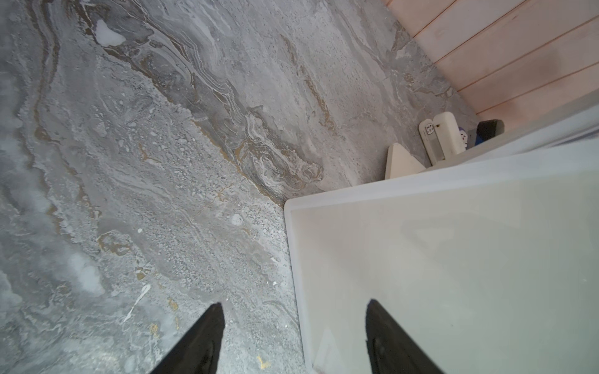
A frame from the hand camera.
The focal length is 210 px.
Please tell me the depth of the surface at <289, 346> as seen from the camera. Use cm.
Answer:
21
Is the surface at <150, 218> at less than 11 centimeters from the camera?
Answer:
No.
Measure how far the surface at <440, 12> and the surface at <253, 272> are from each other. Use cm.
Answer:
44
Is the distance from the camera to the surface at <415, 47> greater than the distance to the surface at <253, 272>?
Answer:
Yes.
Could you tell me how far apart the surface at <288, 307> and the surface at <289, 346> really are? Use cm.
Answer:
3
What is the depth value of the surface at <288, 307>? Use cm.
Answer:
21
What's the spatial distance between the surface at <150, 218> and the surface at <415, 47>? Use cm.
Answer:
43
